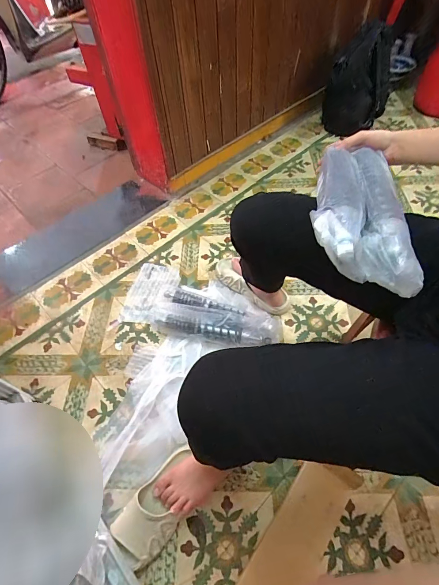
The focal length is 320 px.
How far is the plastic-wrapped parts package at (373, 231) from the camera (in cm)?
47.7
